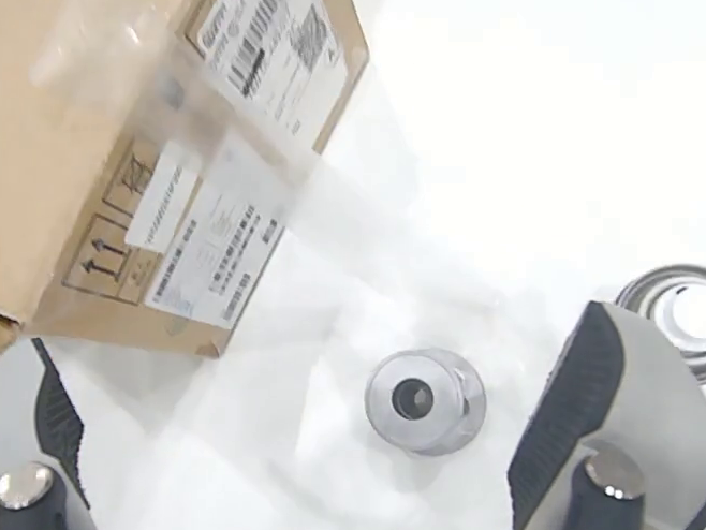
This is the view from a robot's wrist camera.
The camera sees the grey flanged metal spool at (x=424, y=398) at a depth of 9.6 in.
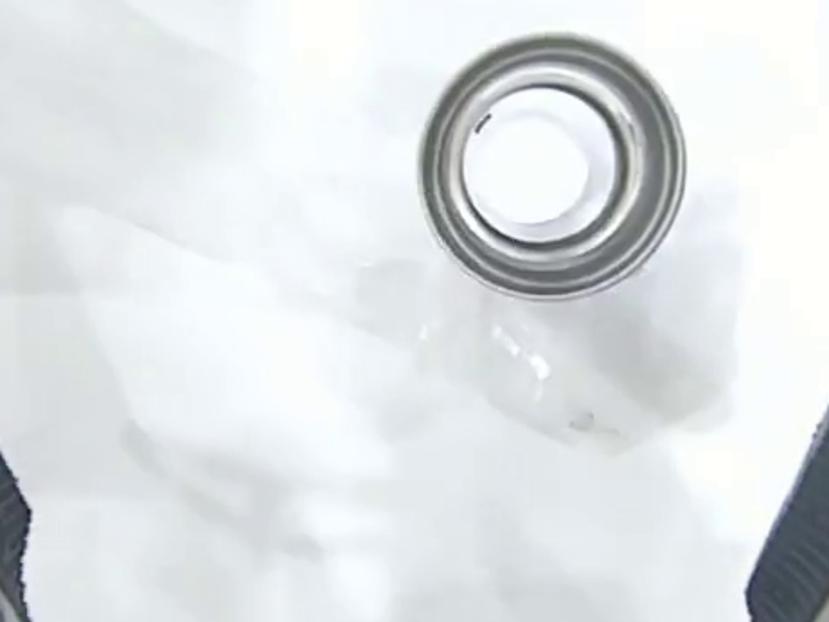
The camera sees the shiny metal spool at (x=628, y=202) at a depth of 5.5 in.
